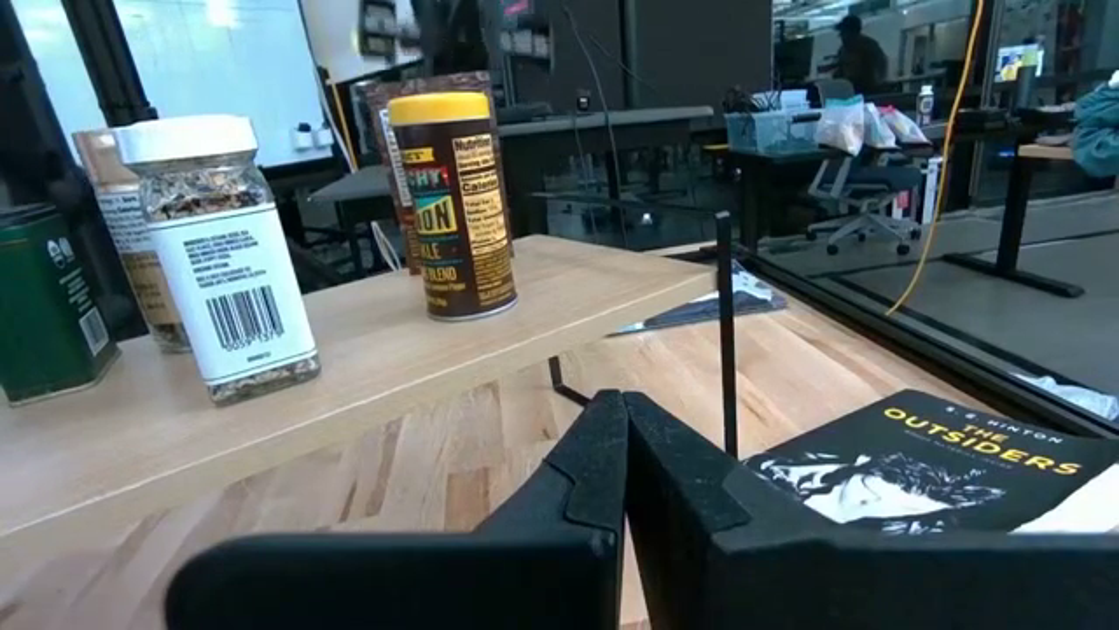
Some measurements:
physical length of one of the jars - 10.9 cm
depth of the jars - 21.6 cm
